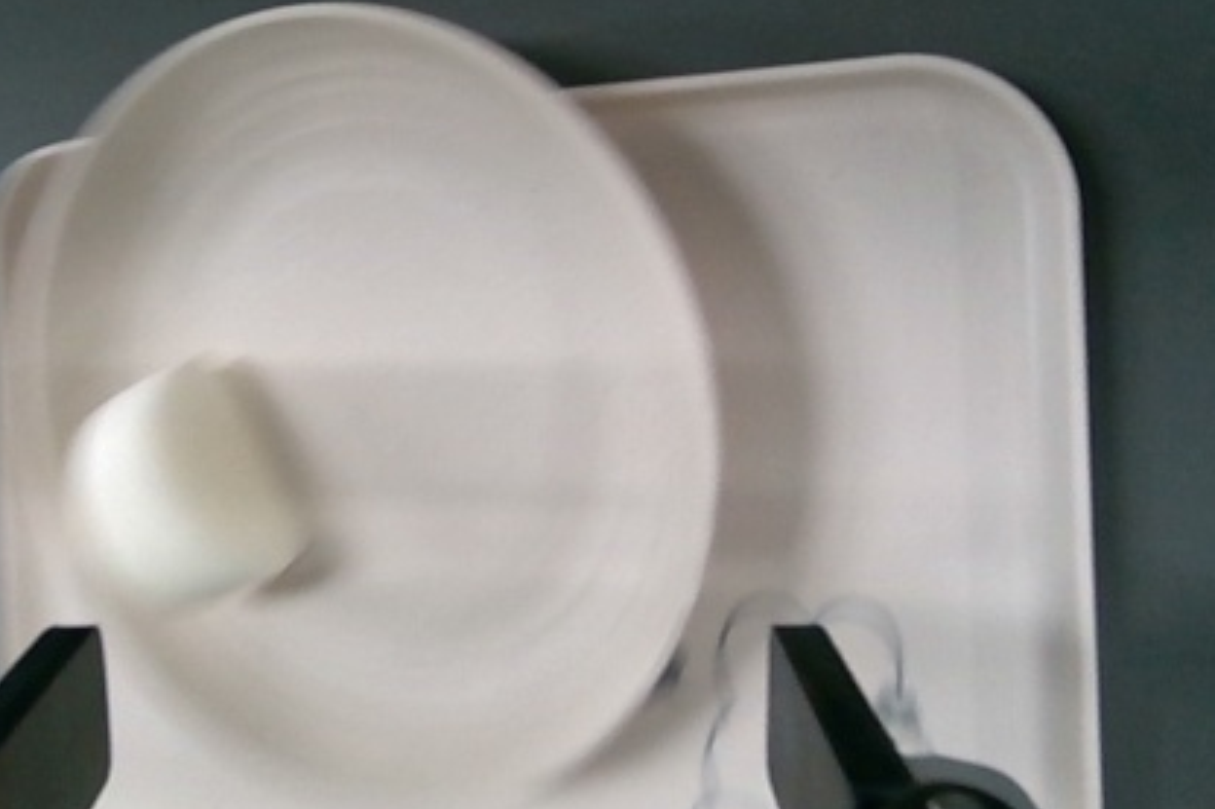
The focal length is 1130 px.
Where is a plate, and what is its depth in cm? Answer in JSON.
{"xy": [349, 202], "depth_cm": 30.2}
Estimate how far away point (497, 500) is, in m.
0.29
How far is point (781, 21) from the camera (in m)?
0.26
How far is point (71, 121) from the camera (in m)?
0.34
